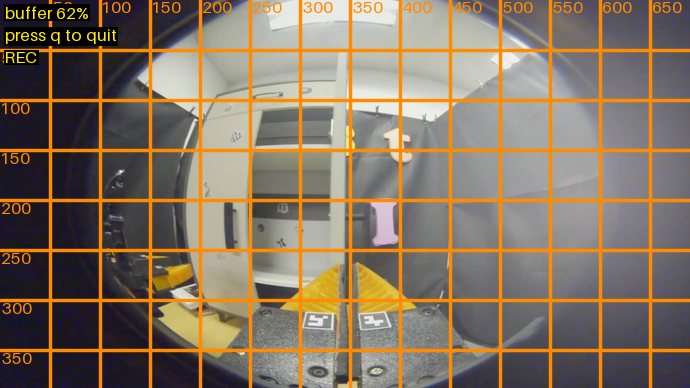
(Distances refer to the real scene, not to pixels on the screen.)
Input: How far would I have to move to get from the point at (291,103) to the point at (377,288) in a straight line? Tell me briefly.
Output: Estimated: 55.5 cm.
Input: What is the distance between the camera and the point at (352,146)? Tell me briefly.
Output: Close to 107.0 cm.
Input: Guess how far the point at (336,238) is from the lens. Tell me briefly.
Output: Maybe 17.0 cm.
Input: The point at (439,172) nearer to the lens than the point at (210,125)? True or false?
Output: false
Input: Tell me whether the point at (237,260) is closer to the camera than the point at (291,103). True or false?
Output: true
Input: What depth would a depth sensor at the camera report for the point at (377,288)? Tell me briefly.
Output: About 9.2 cm.
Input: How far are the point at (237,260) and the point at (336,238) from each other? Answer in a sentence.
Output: They're about 36.3 cm apart.
